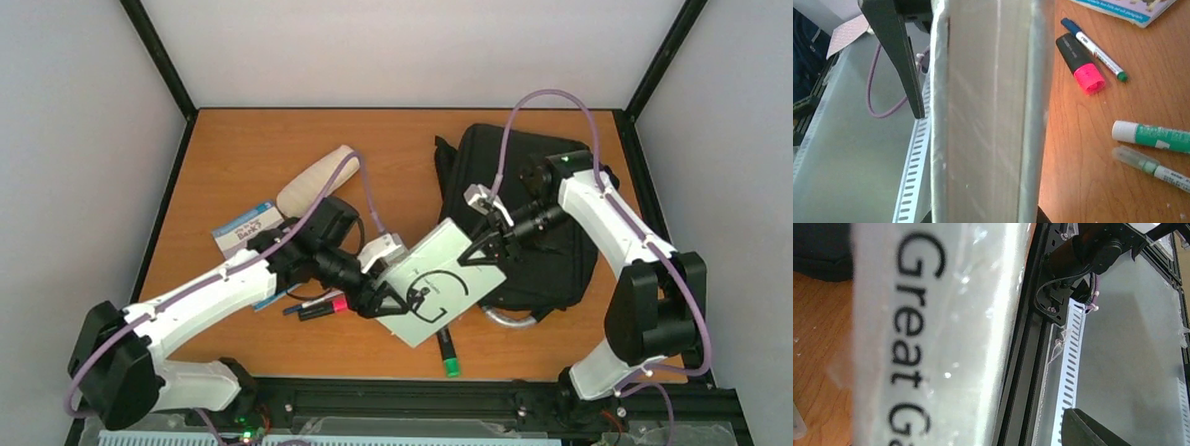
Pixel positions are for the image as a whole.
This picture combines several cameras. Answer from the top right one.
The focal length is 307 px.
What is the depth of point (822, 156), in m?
0.622
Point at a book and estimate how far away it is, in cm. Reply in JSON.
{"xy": [992, 122], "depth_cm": 5.3}
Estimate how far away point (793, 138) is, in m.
0.684
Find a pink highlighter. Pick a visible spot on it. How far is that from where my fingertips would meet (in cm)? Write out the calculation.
Where the fingertips would meet: pixel (983, 222), depth ≈ 9.5 cm
Pink highlighter: pixel (1079, 68), depth ≈ 36.3 cm
Forward = object depth - fingertip depth = 36.3 - 9.5 = 26.8 cm
Right of the fingertips ≈ 11.7 cm
Down from the fingertips ≈ -8.8 cm
Straight-line distance = √(forward² + right² + down²) = √(26.8² + 11.7² + (-8.8)²) = 30.5 cm
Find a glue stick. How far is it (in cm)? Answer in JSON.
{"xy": [1164, 137], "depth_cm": 27.1}
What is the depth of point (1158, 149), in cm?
28.5
